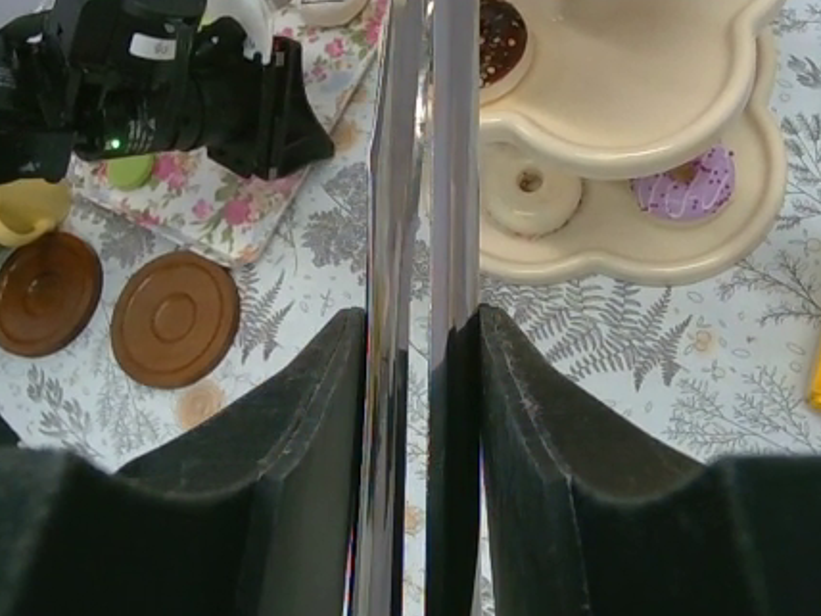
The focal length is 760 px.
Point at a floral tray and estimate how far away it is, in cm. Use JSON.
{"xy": [211, 212], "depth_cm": 62.4}
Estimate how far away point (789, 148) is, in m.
0.513
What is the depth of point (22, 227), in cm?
62.8
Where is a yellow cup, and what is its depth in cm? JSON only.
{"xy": [16, 212], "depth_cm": 61.2}
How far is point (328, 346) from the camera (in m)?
0.118
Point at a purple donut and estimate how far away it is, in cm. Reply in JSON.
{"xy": [689, 192], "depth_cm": 48.4}
